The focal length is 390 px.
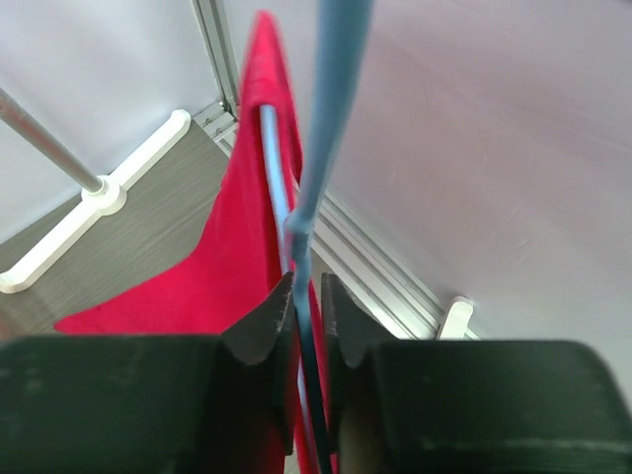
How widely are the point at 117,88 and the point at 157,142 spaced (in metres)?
0.105

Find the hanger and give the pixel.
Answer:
[334, 88]

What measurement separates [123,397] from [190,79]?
678 millimetres

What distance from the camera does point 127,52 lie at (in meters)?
0.516

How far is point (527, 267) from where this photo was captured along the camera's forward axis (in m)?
0.398

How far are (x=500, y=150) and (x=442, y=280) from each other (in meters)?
0.278

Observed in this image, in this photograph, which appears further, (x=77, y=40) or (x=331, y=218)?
(x=331, y=218)

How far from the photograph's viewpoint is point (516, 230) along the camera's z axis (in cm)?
37.4

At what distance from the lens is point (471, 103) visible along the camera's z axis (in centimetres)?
31.6

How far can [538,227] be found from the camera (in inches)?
13.78

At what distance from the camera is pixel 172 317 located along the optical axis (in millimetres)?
539

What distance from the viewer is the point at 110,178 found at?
0.592 m

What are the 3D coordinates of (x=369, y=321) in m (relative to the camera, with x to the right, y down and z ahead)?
(0.013, 0.021, 0.096)

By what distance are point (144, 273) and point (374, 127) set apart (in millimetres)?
387

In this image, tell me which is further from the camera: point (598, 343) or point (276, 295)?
point (598, 343)

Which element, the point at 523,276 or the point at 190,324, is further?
the point at 190,324

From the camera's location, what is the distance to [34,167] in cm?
53.7

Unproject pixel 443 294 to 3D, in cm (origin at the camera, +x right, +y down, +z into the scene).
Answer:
(19.0, 8.8, 58.1)
